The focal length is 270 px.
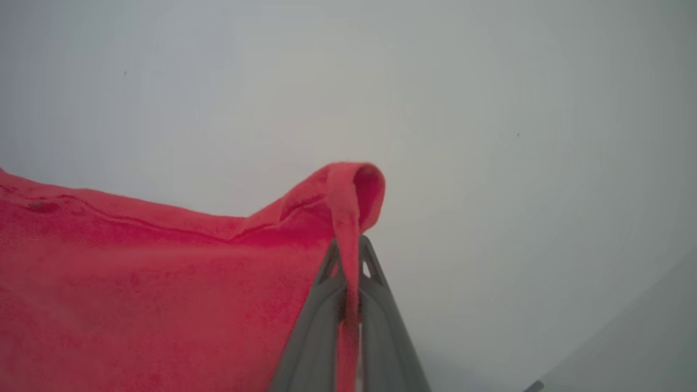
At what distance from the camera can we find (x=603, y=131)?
1.104 feet

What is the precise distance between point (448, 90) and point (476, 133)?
71 mm

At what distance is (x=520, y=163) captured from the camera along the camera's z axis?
0.366 metres

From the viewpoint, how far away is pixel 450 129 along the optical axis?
0.376m

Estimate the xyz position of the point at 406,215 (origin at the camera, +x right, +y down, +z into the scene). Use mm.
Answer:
(92, 32, 415)

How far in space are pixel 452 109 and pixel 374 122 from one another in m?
0.109

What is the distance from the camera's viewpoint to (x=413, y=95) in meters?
0.377

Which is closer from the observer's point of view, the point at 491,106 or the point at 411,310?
the point at 491,106

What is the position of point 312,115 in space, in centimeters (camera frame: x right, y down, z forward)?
(-5.4, -12.3, 41.1)

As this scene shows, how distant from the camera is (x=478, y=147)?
1.225ft

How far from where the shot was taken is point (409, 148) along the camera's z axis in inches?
15.38

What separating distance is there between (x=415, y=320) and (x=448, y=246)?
161 mm

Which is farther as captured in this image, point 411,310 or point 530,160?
point 411,310

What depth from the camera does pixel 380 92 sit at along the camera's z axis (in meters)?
0.384

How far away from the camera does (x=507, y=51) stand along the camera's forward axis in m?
0.339

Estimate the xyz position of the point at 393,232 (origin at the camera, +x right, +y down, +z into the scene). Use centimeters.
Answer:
(7.4, 5.9, 42.8)

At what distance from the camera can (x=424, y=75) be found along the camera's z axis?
0.368m

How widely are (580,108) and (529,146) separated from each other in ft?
0.246

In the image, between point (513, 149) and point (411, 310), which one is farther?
point (411, 310)

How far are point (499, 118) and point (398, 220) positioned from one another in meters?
0.200

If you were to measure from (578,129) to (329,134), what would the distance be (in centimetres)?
33.9
